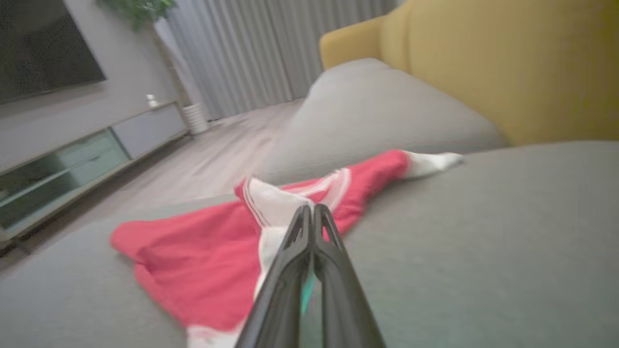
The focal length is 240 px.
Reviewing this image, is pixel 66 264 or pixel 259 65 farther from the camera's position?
pixel 259 65

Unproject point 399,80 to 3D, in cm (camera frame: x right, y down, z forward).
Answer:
(35.9, -45.6, 95.6)

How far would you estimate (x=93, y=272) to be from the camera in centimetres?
32.4

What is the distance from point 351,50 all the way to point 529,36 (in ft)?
7.22

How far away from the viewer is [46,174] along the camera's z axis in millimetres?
1523

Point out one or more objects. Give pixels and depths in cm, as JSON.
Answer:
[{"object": "low TV cabinet", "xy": [72, 154], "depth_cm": 164.0}, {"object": "garment", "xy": [203, 251], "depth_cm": 26.6}]

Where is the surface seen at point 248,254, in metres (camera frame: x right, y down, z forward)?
(-0.062, 0.062, 0.242)

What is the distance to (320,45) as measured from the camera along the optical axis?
2387 millimetres

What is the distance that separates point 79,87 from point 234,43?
188.2cm

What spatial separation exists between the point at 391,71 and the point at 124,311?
140.7 cm

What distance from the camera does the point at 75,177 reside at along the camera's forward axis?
5.412ft

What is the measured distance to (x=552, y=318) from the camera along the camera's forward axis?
139mm

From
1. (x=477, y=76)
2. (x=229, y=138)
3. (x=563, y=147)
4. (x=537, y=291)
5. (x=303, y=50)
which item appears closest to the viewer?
(x=537, y=291)

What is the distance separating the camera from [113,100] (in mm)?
2270

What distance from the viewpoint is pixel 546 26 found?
363 millimetres

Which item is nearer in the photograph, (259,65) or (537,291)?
(537,291)

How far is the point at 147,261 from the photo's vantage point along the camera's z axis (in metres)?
0.27

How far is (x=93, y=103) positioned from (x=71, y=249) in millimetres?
2428
